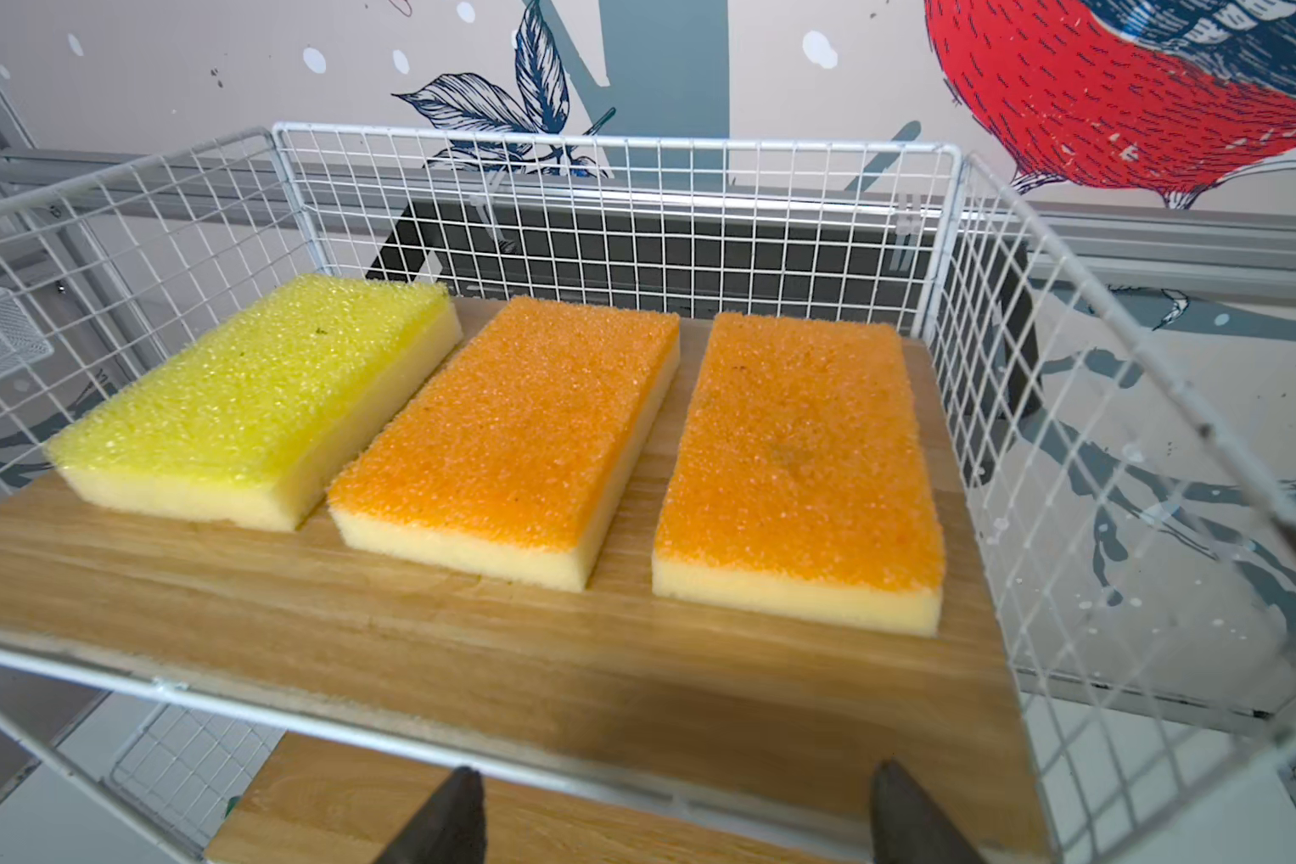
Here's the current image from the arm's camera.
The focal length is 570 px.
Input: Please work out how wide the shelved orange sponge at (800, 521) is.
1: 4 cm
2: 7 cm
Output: 2
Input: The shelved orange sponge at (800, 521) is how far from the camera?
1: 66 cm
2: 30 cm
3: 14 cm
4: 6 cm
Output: 3
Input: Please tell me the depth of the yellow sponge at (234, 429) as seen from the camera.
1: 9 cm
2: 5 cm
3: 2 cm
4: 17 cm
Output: 4
